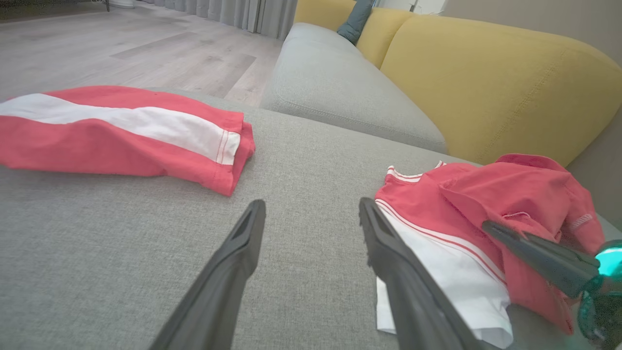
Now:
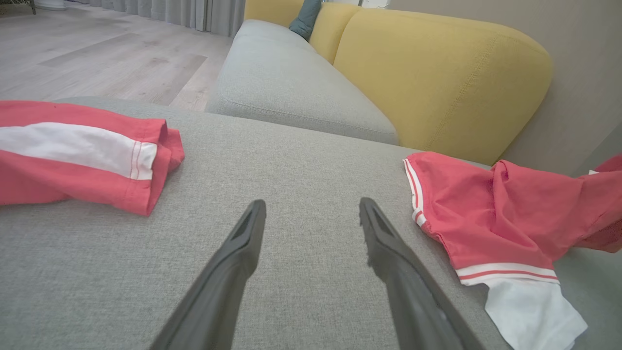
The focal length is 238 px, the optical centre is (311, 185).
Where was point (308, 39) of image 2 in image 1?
[355, 43]
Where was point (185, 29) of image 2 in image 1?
[238, 30]
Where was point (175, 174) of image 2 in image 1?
[249, 162]
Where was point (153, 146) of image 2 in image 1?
[237, 135]
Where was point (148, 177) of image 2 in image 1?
[230, 162]
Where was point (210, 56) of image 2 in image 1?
[259, 56]
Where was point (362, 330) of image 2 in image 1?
hidden
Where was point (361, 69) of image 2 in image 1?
[410, 76]
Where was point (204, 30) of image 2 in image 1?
[254, 31]
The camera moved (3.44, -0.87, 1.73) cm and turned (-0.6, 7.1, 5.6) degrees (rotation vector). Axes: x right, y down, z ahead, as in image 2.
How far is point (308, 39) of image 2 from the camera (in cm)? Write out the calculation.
Match in image 1: (355, 43)
Lens distortion: small
With the camera's turn undone = (355, 43) rotated by (0.6, -7.1, -5.6) degrees = (311, 39)
Shift in x = 311 − 308 = 3 px, too small to triangulate
Depth by eye ≈ 213.8 cm
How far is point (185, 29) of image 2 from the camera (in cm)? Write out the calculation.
Match in image 1: (238, 30)
Lens distortion: small
With the camera's turn undone = (238, 30) rotated by (0.6, -7.1, -5.6) degrees = (187, 28)
Shift in x = 187 − 185 = 2 px, too small to triangulate
Depth by eye ≈ 280.1 cm
